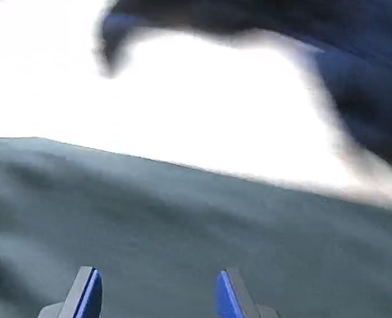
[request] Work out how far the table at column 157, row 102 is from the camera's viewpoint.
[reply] 29.4 cm
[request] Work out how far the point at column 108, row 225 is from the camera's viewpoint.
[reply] 24.2 cm
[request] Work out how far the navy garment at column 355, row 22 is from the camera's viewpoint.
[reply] 25.0 cm
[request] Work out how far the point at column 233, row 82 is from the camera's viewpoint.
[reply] 28.6 cm
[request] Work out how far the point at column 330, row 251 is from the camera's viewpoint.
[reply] 20.3 cm
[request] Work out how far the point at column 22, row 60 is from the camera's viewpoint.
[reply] 38.2 cm
